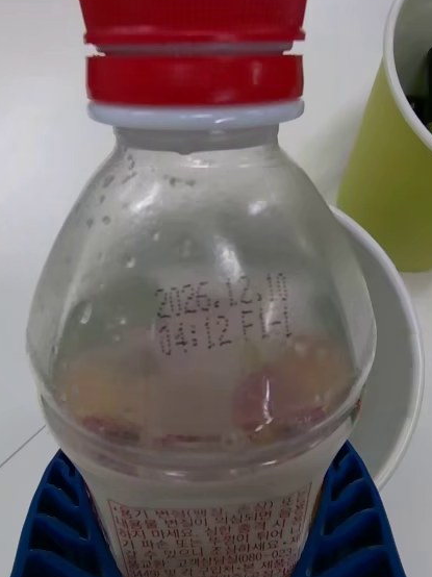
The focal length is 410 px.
Query: Is the distance from the camera to the surface at (410, 25) greater than the distance to the surface at (56, 128)?
Result: no
Query: Estimate depth: the surface at (0, 160). (in centimeters) Tell me briefly.
Result: Approximately 50.3 cm.
Query: Is it more than 25 cm from the camera to the surface at (429, 304)?
Result: yes
